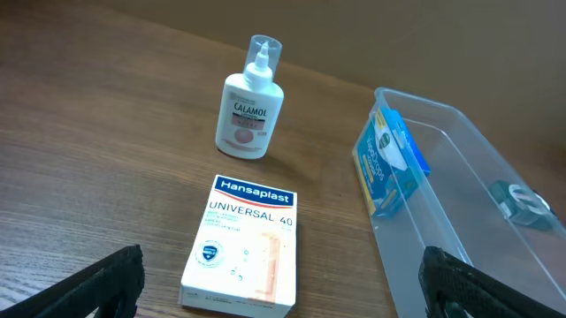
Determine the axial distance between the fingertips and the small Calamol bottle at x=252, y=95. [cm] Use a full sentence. Measured along the approach axis, the fingertips are short of the small Calamol bottle at x=252, y=95 by 21 centimetres.
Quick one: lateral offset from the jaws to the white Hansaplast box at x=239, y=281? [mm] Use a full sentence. Taken left-right from the claw, the white Hansaplast box at x=239, y=281 is located 31 millimetres to the left.
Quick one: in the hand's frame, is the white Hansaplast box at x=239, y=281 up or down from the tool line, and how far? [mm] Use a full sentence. The up/down offset of the white Hansaplast box at x=239, y=281 from the tool axis, in the end effector's frame, is 95 millimetres down.
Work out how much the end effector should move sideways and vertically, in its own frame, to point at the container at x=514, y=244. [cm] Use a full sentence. Aligning the claw with the container at x=514, y=244 in gripper coordinates takes 23 centimetres to the right and 13 centimetres down.
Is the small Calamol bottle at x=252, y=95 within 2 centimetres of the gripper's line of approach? no
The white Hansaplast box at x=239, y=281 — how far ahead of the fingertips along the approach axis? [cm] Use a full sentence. The approach-axis offset between the TCP and the white Hansaplast box at x=239, y=281 is 7 centimetres.
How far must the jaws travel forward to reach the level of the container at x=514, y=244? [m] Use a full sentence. The approach depth from the fingertips to the container at x=514, y=244 is about 0.15 metres.
